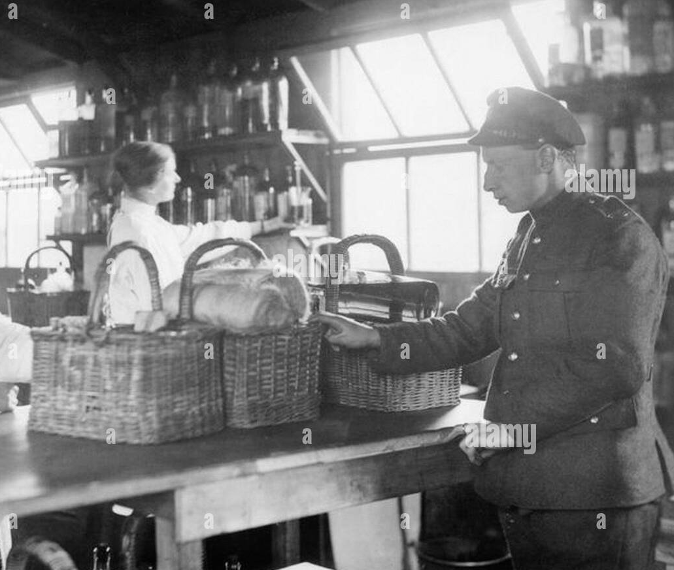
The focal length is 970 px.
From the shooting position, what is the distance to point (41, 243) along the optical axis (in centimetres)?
740

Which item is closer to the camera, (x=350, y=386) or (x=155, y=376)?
(x=155, y=376)

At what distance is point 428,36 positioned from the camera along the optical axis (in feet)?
15.3

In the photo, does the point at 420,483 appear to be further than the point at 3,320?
No

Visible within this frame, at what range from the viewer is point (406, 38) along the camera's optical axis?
4.81 metres

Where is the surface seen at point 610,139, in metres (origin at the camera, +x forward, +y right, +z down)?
(3.73, 1.04, -0.55)

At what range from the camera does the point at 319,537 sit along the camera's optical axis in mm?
3182

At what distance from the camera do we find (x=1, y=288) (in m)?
7.64

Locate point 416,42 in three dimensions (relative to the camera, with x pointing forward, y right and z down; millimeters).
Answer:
(4792, 389, -1197)

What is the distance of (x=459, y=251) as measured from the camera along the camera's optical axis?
4749 millimetres

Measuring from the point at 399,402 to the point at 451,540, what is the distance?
1.64m

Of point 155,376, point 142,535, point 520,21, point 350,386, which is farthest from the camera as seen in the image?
point 520,21

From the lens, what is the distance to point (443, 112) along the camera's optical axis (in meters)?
4.80

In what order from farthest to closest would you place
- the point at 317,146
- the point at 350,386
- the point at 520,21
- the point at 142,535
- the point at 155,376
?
the point at 317,146
the point at 520,21
the point at 142,535
the point at 350,386
the point at 155,376

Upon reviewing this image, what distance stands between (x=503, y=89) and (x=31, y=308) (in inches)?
166

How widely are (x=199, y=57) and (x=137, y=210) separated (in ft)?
7.00

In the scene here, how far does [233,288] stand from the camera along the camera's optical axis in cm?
204

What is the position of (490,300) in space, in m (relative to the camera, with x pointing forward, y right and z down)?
(2.27, 0.36, 0.04)

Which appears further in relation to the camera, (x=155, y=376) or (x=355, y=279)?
(x=355, y=279)

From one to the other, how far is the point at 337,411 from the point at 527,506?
55 centimetres

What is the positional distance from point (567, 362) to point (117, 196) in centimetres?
446

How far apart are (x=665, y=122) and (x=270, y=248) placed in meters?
2.28

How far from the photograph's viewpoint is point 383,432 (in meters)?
2.08
